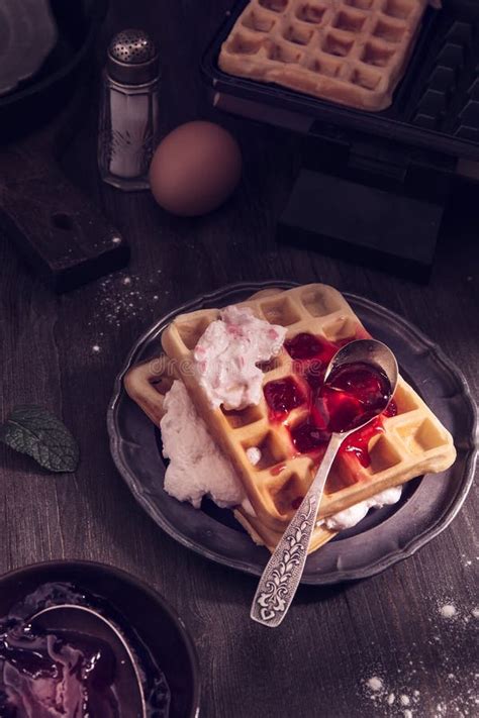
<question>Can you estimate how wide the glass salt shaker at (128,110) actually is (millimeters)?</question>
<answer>about 32 millimeters</answer>
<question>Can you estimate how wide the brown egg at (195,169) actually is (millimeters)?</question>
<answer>about 47 millimeters</answer>
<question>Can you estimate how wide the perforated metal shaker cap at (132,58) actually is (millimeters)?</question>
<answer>about 30 millimeters</answer>
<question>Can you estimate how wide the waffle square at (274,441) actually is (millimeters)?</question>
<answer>about 114 millimeters</answer>
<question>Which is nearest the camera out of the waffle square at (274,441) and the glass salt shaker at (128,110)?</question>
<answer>the waffle square</answer>
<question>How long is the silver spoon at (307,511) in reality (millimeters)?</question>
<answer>about 136 millimeters</answer>
